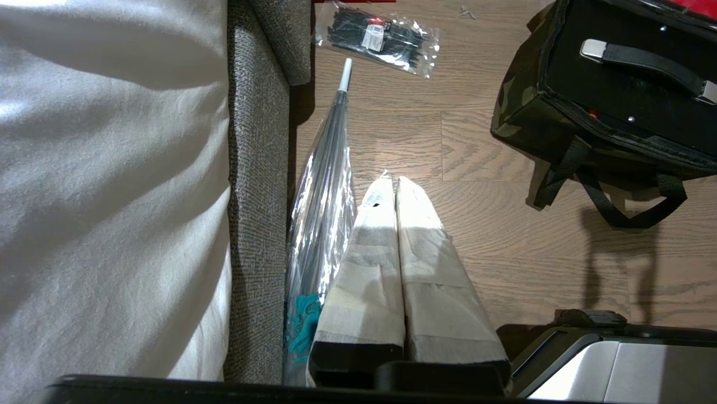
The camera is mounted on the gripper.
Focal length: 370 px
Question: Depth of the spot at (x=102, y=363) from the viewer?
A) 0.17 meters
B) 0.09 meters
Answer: A)

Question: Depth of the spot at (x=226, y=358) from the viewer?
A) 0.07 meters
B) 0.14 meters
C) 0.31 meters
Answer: C)

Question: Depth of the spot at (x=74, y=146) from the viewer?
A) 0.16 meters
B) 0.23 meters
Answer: A)

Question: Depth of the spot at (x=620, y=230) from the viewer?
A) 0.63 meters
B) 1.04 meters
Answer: A)

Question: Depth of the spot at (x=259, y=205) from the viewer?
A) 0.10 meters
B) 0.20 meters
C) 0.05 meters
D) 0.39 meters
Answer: D)

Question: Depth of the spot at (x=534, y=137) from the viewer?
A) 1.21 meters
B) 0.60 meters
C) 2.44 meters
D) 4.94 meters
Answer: B)

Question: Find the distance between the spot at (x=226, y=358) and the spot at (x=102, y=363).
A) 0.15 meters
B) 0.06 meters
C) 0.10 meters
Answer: A)

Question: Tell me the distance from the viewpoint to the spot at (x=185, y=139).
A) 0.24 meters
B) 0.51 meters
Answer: A)

